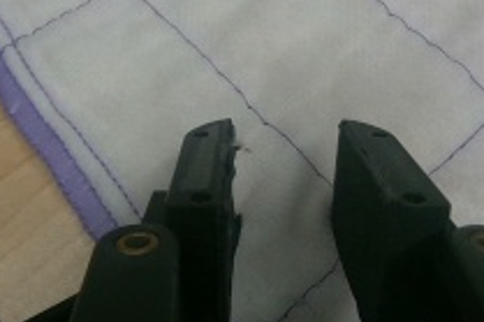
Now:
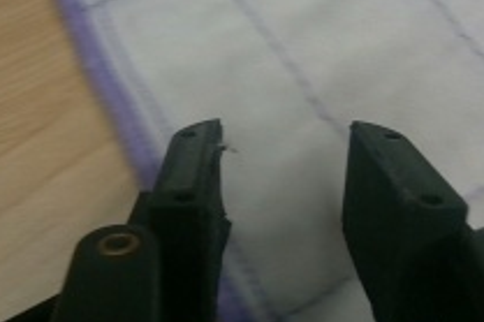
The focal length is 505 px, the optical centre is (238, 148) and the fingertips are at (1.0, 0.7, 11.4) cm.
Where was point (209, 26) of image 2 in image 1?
[133, 48]
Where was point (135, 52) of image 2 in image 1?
[58, 88]
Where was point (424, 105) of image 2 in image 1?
[364, 93]
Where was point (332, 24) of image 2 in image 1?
[259, 25]
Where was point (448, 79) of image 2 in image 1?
[384, 63]
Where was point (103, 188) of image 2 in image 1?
[12, 218]
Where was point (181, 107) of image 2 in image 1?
[115, 138]
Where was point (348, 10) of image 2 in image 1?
[273, 8]
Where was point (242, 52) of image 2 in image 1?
[170, 69]
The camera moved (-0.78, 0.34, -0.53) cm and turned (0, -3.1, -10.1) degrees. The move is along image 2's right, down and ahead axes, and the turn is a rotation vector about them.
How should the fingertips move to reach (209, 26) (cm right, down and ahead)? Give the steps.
In image 1: (133, 48)
Lens distortion: small
With the camera's turn undone = (133, 48) rotated by (0, 3.1, 10.1) degrees = (180, 35)
Shift in x = 180 - 209 = -29 px
Pixels from centre = 180 - 238 = -58 px
Depth = (focal length * move right - pixels from centre * move ahead) / shift = (505 * (-0.78) - (-58) * (-0.53)) / (-29) = (-393.9 - 30.74) / (-29) = -424.64 / (-29) = 14.6 cm
Right of the camera = (x - centre x) * depth / focal length = (209 - 238) * 14.6 / 505 = -0.8 cm
Down from the camera = (y - centre y) * depth / focal length = (26 - 148) * 14.6 / 505 = -3.5 cm
From the fingertips = (right, down, depth) - fingertips = (-0.8, -3.5, 14.6) - (1.0, 0.7, 11.4) = (-1.8, -4.2, 3.2) cm
Between the fingers? no
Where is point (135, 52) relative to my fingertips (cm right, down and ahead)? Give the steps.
In image 1: (58, 88)
Lens distortion: small
With the camera's turn undone = (58, 88) rotated by (0, 3.1, 10.1) degrees = (101, 61)
Shift in x = 101 - 135 = -34 px
Pixels from centre = 101 - 238 = -137 px
Depth = (focal length * move right - pixels from centre * move ahead) / shift = (505 * (-0.78) - (-137) * (-0.53)) / (-34) = (-393.9 - 72.61) / (-34) = -466.51 / (-34) = 13.7 cm
Right of the camera = (x - centre x) * depth / focal length = (135 - 238) * 13.7 / 505 = -2.8 cm
Down from the camera = (y - centre y) * depth / focal length = (52 - 148) * 13.7 / 505 = -2.6 cm
From the fingertips = (right, down, depth) - fingertips = (-2.8, -2.6, 13.7) - (1.0, 0.7, 11.4) = (-3.8, -3.3, 2.3) cm
Between the fingers? no
